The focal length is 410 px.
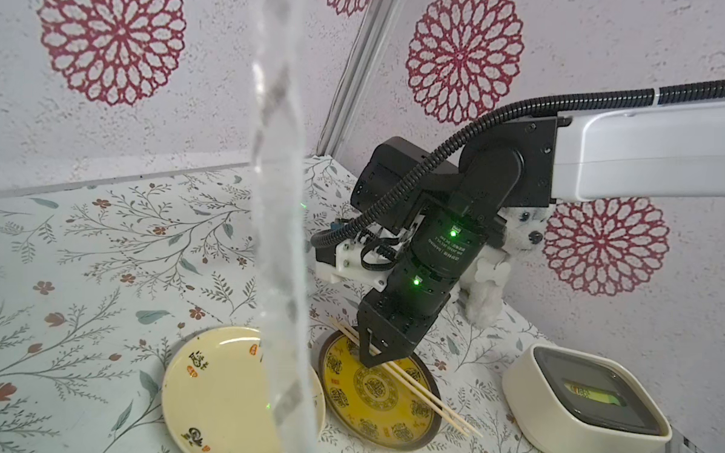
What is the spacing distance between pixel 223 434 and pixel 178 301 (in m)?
0.15

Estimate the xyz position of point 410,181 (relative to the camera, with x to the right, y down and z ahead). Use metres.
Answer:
(0.039, -0.033, 0.351)

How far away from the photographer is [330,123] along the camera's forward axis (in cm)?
87.3

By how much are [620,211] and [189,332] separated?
2.097 feet

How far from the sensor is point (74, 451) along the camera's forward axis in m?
0.28

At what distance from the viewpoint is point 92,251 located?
1.383ft

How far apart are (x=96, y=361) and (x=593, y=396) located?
55.5 centimetres

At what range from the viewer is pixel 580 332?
2.348 feet

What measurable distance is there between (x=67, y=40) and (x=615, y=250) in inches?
30.88

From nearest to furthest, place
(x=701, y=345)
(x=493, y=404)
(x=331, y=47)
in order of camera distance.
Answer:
1. (x=493, y=404)
2. (x=701, y=345)
3. (x=331, y=47)

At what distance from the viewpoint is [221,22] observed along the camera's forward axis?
0.58m

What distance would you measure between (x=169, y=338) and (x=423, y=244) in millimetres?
257

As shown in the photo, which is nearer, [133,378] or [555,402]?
[133,378]

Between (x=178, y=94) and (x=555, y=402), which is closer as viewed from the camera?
(x=555, y=402)

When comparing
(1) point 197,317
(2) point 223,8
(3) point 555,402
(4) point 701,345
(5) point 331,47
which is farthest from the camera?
(5) point 331,47

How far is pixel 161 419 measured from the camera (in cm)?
31.9

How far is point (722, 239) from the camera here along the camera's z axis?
590 millimetres

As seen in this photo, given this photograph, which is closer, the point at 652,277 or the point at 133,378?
the point at 133,378

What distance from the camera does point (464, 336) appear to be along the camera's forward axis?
0.60m

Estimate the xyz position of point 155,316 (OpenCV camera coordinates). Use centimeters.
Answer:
(-20.8, 8.6, 39.3)

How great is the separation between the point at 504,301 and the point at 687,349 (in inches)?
10.85

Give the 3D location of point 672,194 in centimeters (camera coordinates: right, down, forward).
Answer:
(20.5, -1.8, 28.4)

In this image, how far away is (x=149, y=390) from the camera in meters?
0.33
